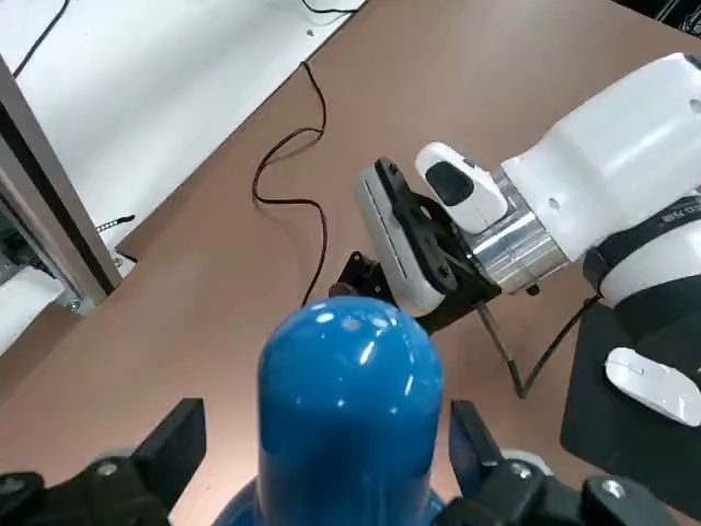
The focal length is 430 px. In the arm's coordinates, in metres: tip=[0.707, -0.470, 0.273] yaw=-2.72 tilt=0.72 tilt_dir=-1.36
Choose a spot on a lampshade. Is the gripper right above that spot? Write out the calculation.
Lampshade: pixel (351, 372)
Going straight down, the gripper lands at: (330, 406)
Gap right in the image ≈ -0.002 m
Gap up in the image ≈ -0.006 m, ignoring height (the point only appears above the landing spot because of the viewpoint)
Image right, in the arm's axes = (cos(yaw), sin(yaw)) = (cos(-2.72), sin(-2.72)) = (-0.912, -0.409)
Image up, in the arm's axes = (-sin(yaw), cos(yaw)) = (0.409, -0.912)
Move = gap right × image right + gap up × image up = -0.002 × (-0.912, -0.409) + (-0.006) × (0.409, -0.912) = (-0.001, 0.006) m
New position = tip + move = (0.707, -0.470) + (-0.001, 0.006) = (0.706, -0.464) m
Distance to move = √((-0.001)² + 0.006²) = 0.006 m
Lined up (within 0.02 m)? 0.006 < 0.02, so yes
